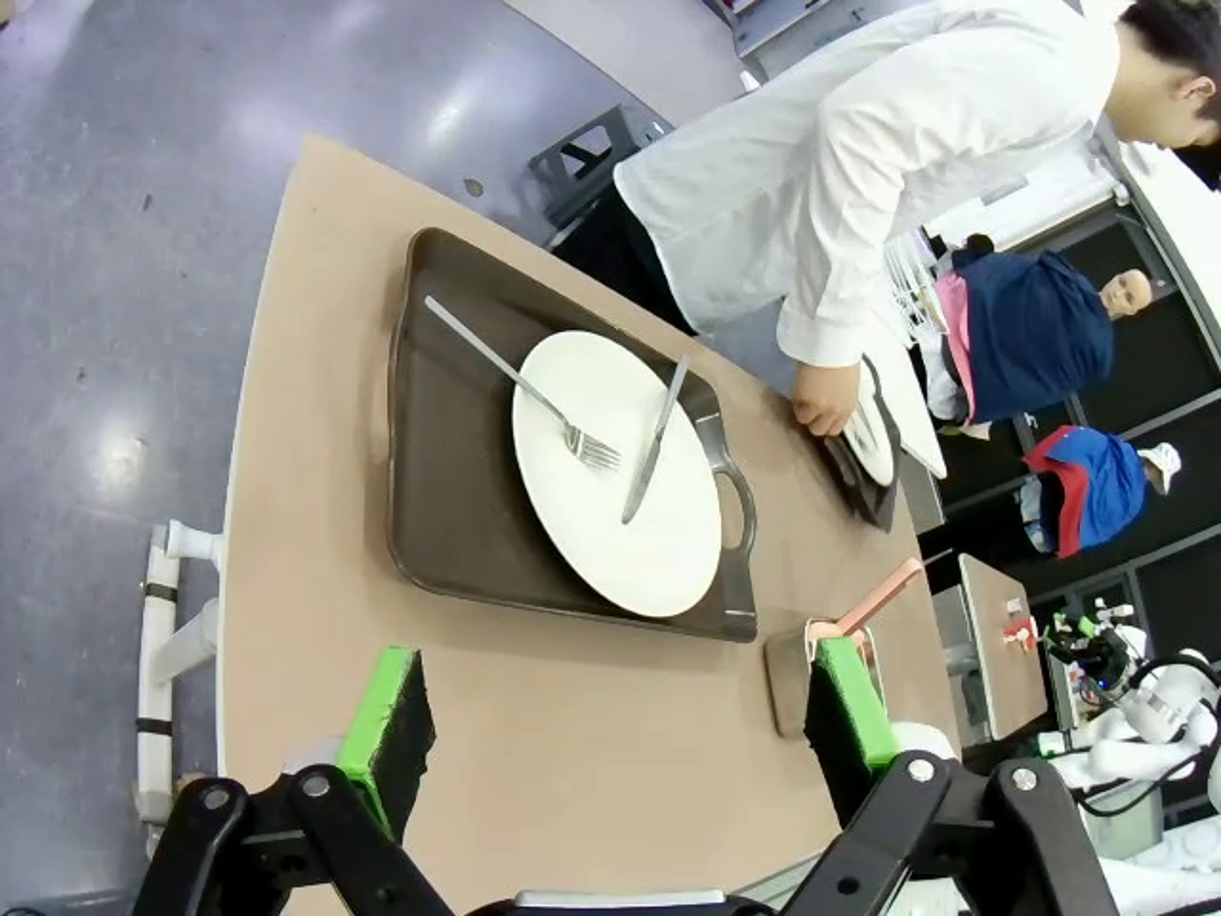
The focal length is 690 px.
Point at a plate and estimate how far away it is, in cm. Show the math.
Position in the image: (651, 563)
Edge pixels: (545, 341), (689, 608)
Size in pixels = sqrt((689 - 545)**2 + (608 - 341)**2) = 303 px
True size ~ 25.2 cm
Depth = focal length * true size / size in pixels = 690 * 25.2 / 303 = 57.4 cm
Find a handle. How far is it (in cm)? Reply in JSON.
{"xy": [439, 310], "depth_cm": 47.9}
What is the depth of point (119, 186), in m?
1.10
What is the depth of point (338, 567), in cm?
37.8
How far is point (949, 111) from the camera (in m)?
0.58
